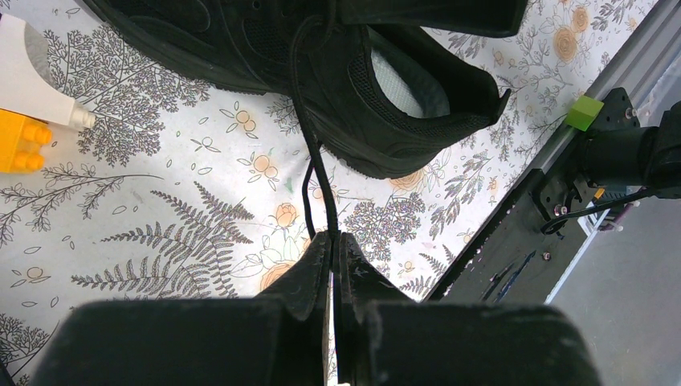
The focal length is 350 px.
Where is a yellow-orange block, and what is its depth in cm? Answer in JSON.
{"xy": [24, 132], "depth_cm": 18.4}
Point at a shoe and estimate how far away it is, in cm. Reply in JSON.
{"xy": [204, 32], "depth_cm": 20.1}
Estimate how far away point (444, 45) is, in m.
0.33
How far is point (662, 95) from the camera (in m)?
0.47
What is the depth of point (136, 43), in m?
0.22
